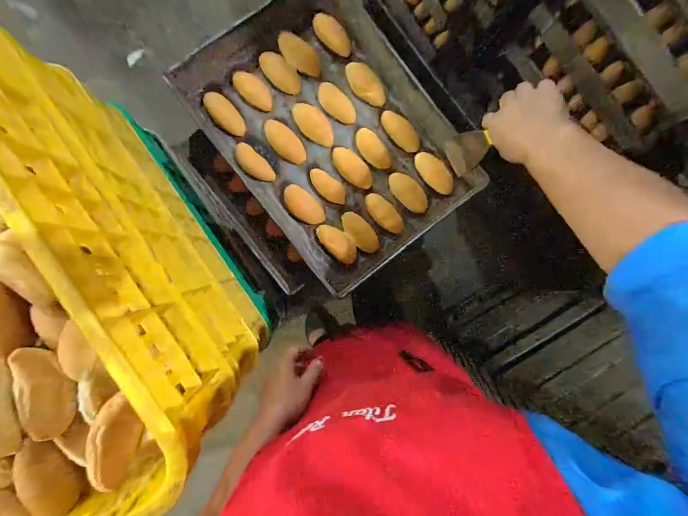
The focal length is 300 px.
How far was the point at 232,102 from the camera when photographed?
1.898 ft

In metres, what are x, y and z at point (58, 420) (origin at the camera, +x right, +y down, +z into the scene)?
(-0.312, 0.178, 0.332)

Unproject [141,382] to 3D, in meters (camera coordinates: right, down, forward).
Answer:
(-0.168, 0.103, 0.252)

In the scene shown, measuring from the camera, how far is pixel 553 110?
1.166 ft

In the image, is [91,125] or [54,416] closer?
[54,416]

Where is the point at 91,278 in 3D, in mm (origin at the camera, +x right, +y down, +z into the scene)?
(-229, 19, 276)

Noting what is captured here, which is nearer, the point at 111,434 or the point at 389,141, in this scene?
the point at 111,434

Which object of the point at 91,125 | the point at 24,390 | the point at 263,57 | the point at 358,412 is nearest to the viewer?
the point at 358,412

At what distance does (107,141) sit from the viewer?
470mm

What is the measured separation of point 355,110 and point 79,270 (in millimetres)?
513

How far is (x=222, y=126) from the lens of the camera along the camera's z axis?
580mm

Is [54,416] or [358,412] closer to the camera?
[358,412]

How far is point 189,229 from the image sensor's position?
0.565 meters

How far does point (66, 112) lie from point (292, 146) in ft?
1.070

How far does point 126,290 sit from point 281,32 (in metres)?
0.545

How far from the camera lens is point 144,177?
519 mm

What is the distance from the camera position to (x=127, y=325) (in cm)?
26.7

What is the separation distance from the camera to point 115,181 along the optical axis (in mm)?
417

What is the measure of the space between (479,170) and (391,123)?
0.628ft

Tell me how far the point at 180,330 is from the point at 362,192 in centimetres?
39.3

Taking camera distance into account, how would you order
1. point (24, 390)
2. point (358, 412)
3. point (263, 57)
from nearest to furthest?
point (358, 412), point (24, 390), point (263, 57)

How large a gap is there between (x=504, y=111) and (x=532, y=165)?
0.333ft

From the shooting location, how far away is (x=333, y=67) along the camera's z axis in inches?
23.69
